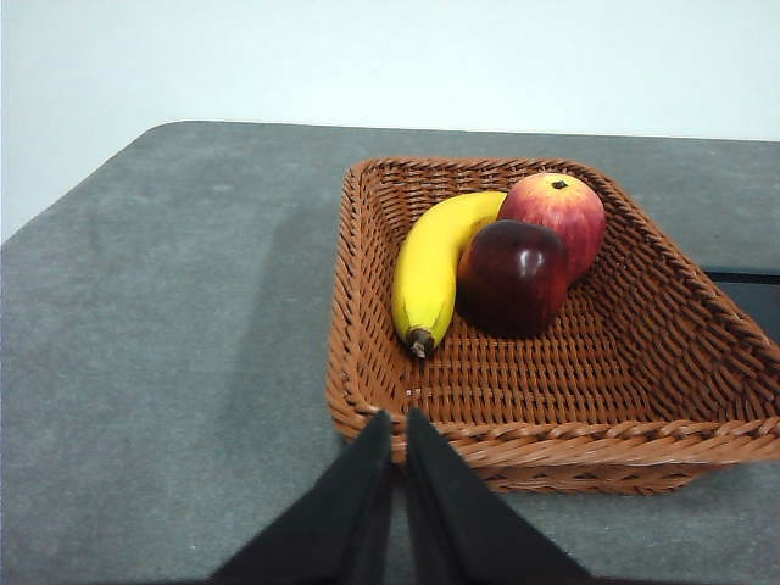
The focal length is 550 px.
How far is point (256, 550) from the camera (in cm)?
7.2
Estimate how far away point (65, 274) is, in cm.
39.8
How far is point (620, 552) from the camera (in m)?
0.231
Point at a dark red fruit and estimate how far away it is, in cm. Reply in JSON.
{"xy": [513, 277], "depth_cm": 30.8}
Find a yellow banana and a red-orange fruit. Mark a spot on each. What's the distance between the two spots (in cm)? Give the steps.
Yellow banana: at (435, 262), depth ≈ 32.9 cm
Red-orange fruit: at (558, 210), depth ≈ 34.2 cm
Difference in the image plane ≈ 8.4 cm
Depth difference = 34.2 − 32.9 = 1.3 cm
Total distance = √(difference in the image plane² + depth difference²) = √(8.4² + 1.3²) = 8.5 cm
